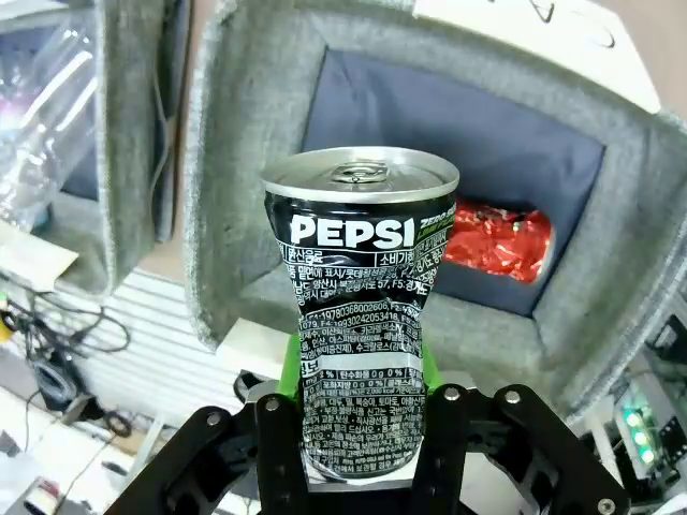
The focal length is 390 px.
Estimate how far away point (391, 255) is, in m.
0.11
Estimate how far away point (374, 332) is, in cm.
11.7
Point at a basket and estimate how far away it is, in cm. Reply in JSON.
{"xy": [252, 162], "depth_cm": 24.9}
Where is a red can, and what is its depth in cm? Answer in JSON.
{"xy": [495, 244], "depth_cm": 23.9}
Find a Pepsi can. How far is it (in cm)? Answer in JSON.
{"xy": [359, 311], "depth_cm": 11.9}
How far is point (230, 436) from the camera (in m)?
0.10
